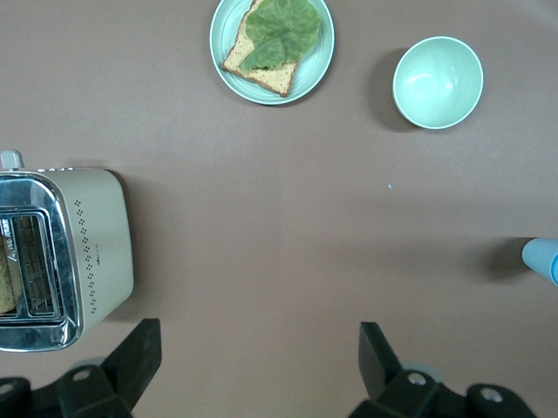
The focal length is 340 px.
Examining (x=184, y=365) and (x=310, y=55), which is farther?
(x=184, y=365)

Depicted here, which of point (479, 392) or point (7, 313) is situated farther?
point (7, 313)

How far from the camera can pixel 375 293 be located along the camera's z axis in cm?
62.0

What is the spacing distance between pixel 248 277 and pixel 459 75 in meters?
0.49

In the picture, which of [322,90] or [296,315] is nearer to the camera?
[322,90]

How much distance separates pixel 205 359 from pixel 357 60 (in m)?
0.61

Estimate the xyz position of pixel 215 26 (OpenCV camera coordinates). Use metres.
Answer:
(-0.106, -0.300, 0.540)

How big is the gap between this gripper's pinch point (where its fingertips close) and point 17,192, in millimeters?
435

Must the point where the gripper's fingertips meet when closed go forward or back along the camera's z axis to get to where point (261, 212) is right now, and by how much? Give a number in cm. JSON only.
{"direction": "forward", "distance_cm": 44.1}

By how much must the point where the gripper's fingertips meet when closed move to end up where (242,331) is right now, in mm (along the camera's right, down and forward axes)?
(-64, 164, 478)

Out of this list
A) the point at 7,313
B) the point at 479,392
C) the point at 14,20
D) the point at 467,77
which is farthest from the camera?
the point at 14,20

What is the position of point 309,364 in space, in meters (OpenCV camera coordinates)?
(0.054, 0.292, 0.647)

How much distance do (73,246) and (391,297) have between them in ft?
1.71

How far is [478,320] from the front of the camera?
620 millimetres

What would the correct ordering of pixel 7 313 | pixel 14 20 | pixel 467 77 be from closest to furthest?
pixel 7 313 < pixel 467 77 < pixel 14 20

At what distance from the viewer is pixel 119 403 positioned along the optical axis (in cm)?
8.5

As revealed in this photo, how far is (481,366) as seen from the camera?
63.4 cm

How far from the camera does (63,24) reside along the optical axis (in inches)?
22.28

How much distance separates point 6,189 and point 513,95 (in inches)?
30.21

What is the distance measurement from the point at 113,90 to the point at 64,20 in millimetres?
135

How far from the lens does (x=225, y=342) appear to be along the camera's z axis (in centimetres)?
64.8

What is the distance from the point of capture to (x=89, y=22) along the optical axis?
0.56m

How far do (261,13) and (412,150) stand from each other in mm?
333

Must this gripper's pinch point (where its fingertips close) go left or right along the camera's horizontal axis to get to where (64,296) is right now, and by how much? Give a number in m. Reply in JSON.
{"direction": "left", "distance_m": 0.290}

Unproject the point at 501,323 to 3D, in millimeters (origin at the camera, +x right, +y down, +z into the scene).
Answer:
(407, 205, 619)

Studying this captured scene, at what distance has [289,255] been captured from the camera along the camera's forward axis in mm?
616

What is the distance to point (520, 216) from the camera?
587 millimetres
